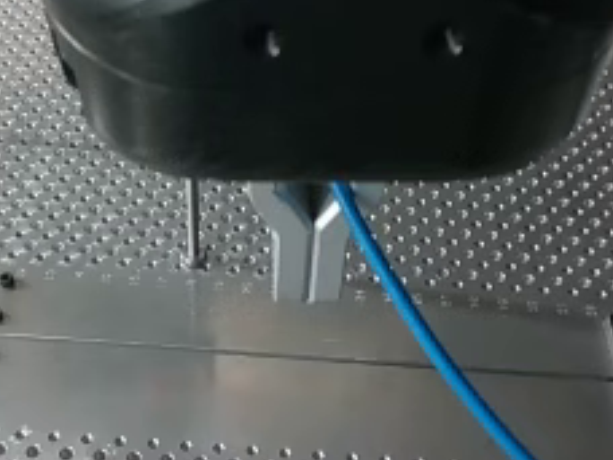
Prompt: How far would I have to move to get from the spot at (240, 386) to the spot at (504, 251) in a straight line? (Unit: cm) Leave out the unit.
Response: 22.8

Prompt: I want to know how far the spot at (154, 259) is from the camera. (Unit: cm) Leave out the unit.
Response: 58.2

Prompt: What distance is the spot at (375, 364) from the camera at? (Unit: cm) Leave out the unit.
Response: 54.3

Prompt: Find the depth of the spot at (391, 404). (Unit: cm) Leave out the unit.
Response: 52.3

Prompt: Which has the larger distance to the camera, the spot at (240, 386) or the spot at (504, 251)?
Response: spot at (504, 251)

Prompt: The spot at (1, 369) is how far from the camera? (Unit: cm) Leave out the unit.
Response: 51.2

